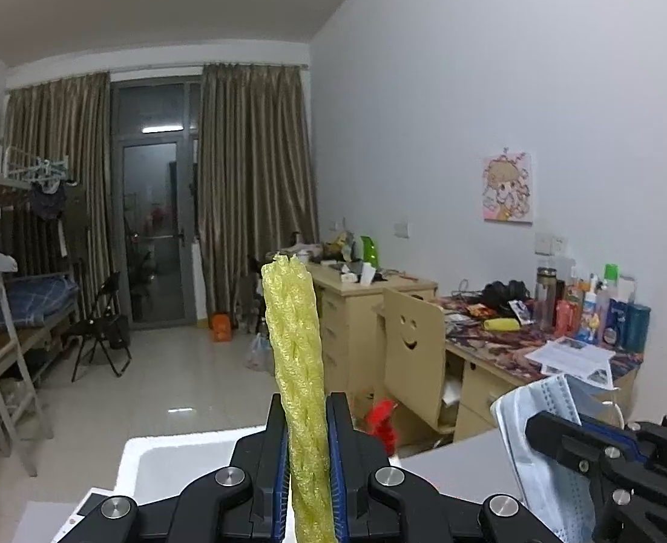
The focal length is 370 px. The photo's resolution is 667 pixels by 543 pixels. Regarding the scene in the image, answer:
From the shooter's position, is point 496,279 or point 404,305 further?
point 496,279

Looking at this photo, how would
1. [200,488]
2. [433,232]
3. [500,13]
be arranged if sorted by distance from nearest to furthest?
1. [200,488]
2. [500,13]
3. [433,232]

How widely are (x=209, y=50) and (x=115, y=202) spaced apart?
1894 millimetres

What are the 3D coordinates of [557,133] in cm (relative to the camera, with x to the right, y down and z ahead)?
(89.2, -56.6, 121.5)

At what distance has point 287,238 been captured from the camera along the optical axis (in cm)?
386.1

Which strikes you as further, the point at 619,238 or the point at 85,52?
the point at 85,52

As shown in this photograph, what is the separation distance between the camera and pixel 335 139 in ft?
10.96

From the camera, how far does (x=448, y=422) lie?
1.14 metres

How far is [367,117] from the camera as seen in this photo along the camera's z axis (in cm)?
270.0

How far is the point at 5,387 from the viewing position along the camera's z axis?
149.1cm

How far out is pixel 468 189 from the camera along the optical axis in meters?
1.77

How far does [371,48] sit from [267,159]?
5.416ft

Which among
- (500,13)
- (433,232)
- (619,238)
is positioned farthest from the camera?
(433,232)

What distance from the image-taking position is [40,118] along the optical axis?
2.73 meters

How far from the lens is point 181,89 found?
3436 mm

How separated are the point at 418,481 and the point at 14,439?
1.95 metres

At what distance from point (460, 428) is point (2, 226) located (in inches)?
166.44

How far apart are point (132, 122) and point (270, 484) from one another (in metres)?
4.17

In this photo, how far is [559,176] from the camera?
1.24 meters

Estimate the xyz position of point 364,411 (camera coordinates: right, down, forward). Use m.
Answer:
(0.180, 0.768, 1.952)

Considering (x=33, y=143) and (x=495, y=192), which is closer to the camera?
(x=495, y=192)

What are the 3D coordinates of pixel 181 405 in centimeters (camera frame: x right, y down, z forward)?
(-93.6, 82.1, 206.3)

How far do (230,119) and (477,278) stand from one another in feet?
9.66
